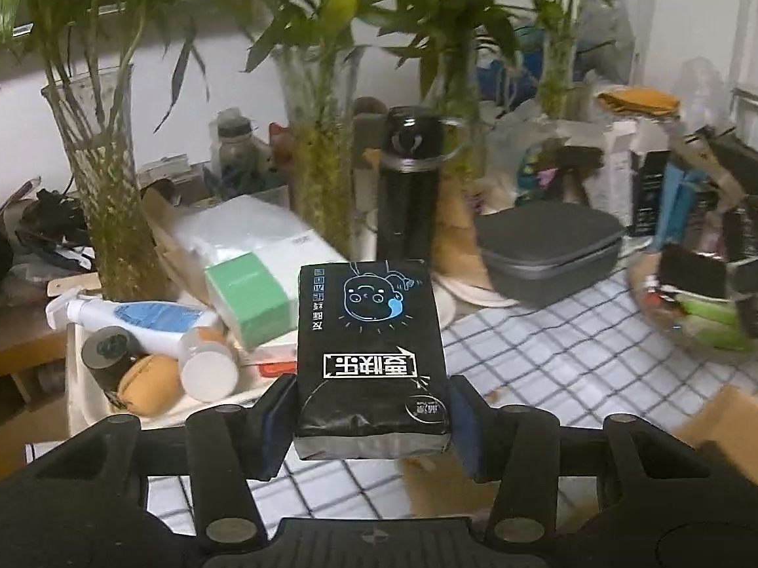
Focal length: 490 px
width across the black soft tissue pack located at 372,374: 4.6 cm
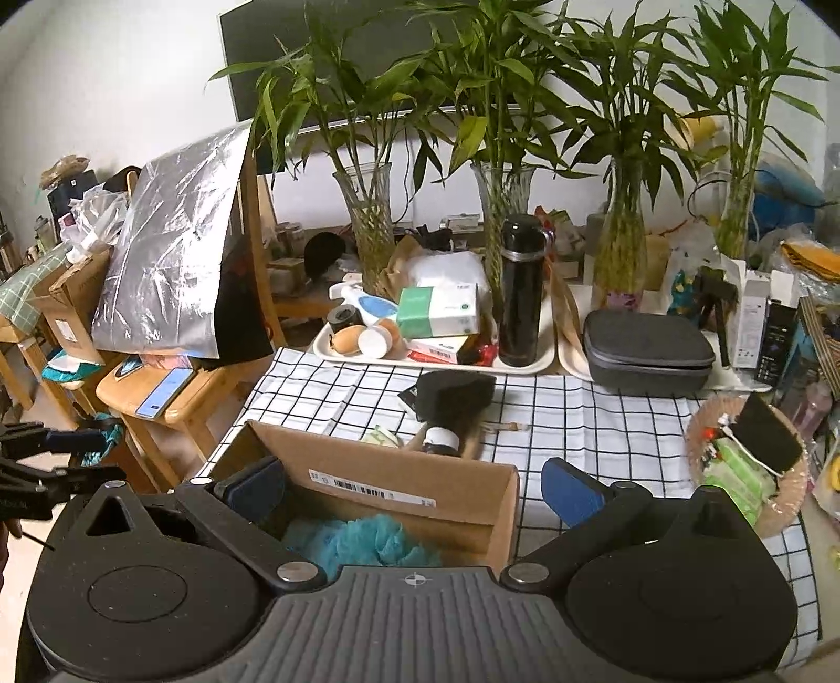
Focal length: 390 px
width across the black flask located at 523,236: 5.9 cm
